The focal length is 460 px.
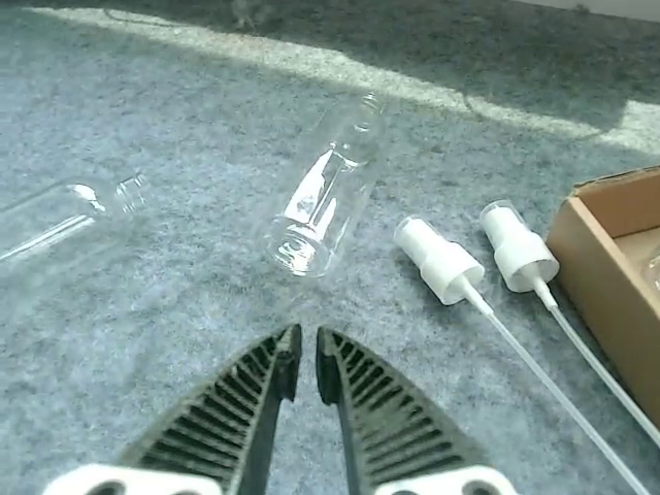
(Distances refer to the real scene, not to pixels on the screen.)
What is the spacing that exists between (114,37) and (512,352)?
0.361 meters

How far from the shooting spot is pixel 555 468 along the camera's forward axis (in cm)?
16.5

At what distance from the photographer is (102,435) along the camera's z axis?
7.12 inches

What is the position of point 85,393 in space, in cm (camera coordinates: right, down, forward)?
(-10.5, 5.9, 19.1)

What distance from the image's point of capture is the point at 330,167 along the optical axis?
0.865 feet

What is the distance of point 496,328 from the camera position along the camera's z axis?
0.653 feet

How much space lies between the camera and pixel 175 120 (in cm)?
29.5

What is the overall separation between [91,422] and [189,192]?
124mm

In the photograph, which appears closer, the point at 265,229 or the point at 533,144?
the point at 265,229

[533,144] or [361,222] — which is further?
[533,144]

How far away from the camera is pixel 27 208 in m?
0.255

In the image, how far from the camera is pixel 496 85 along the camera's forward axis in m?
0.301

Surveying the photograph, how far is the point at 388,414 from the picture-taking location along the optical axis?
8.9 centimetres

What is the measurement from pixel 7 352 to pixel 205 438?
0.577 feet

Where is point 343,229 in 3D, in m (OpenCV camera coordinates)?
(0.001, -0.010, 0.236)

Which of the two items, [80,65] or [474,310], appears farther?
[80,65]

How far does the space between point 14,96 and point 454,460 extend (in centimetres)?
37.1

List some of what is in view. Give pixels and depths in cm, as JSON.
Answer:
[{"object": "tops", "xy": [438, 259], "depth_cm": 19.9}]
